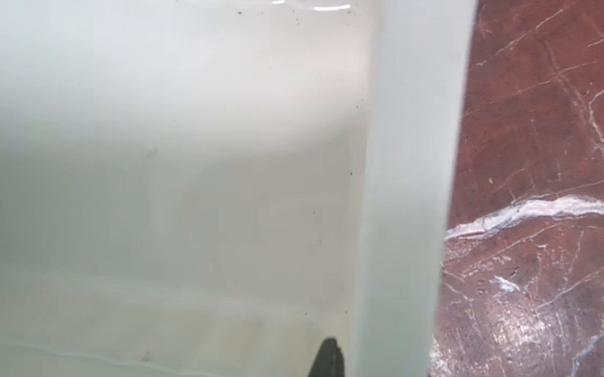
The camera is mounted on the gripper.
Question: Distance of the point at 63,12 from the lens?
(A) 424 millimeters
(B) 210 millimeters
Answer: B

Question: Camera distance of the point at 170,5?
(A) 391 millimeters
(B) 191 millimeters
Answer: B

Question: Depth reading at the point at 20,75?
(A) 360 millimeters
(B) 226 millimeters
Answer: B

